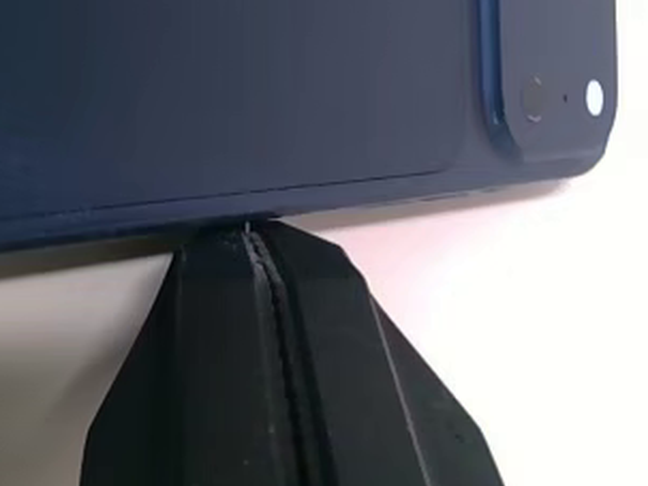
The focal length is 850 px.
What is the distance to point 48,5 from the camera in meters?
0.073

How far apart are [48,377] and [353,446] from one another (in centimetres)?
3.9

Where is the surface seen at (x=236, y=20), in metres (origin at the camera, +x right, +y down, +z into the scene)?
(-0.009, -0.024, 0.089)

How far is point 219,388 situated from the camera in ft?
0.212

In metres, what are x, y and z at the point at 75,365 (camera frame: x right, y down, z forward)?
(-0.026, 0.013, 0.088)

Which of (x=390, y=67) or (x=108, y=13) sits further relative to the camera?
(x=390, y=67)

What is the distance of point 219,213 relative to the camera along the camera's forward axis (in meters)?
0.088

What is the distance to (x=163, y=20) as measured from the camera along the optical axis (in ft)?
0.271

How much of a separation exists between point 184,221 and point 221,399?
0.087 feet

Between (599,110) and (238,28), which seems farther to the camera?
(599,110)

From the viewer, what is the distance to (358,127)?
105 millimetres

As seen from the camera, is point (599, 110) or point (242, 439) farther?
point (599, 110)

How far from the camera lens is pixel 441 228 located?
0.437 feet

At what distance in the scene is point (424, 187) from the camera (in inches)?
4.63

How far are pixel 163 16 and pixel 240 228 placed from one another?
0.077ft

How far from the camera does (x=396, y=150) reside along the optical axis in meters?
0.112

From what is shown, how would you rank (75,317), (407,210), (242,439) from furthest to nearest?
(407,210)
(75,317)
(242,439)

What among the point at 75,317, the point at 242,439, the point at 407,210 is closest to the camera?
the point at 242,439

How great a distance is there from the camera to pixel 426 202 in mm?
131

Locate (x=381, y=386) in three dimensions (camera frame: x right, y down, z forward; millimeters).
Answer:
(4, 11, 68)

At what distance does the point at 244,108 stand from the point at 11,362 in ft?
0.119

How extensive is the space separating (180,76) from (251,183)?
1.4 centimetres
